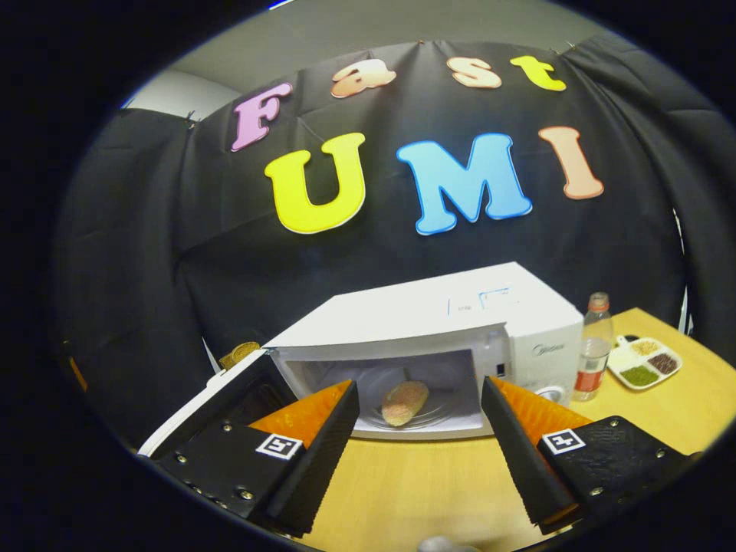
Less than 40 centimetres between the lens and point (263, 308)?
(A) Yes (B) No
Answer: (B) No
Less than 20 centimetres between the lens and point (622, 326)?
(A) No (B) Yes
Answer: (A) No
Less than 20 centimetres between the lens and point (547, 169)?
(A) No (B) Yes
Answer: (A) No
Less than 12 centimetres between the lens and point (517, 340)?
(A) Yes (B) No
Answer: (B) No
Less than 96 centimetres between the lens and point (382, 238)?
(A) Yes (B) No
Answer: (A) Yes
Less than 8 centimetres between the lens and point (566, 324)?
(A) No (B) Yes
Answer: (A) No
